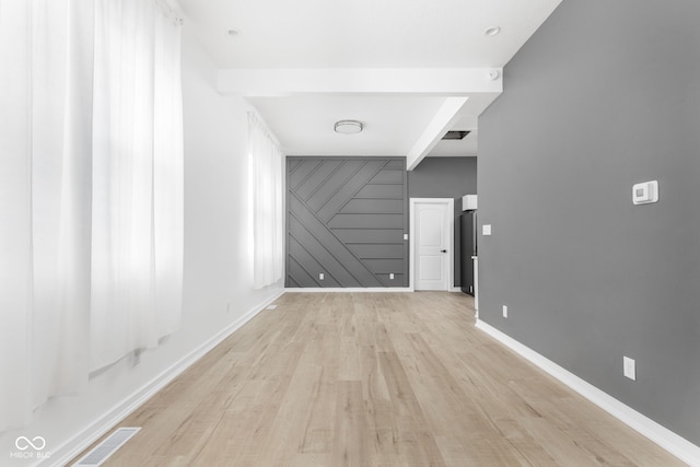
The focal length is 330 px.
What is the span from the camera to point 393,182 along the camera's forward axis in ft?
23.8

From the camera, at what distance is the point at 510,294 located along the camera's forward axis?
3320 millimetres

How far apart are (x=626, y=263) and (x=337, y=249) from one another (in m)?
5.55

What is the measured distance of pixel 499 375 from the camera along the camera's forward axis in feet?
8.30

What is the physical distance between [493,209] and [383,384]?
2.36 meters

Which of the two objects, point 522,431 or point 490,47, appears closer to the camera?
point 522,431

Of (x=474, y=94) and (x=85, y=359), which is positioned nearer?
(x=85, y=359)

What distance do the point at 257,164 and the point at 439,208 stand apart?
14.2 feet

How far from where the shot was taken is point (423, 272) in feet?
24.1

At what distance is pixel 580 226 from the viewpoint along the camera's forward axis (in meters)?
2.32

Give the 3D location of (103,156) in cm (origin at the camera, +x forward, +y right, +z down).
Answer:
(172, -128, -40)

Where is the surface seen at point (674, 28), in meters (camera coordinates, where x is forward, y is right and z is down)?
(1.65, 1.62, -1.02)

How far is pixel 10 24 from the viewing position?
3.87 ft

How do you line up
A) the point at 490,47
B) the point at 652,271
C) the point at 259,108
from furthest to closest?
the point at 259,108 > the point at 490,47 > the point at 652,271

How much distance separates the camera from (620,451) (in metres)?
1.61

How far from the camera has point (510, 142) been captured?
11.0 ft

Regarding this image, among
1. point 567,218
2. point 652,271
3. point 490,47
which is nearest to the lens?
point 652,271

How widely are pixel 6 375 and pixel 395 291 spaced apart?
6390 millimetres

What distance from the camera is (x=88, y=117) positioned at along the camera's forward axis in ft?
5.18

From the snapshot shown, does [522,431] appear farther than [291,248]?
No

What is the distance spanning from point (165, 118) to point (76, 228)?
3.58 feet

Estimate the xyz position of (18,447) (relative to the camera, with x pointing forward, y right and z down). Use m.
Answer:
(1.29, -1.29, 0.83)

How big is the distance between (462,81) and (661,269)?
2565mm
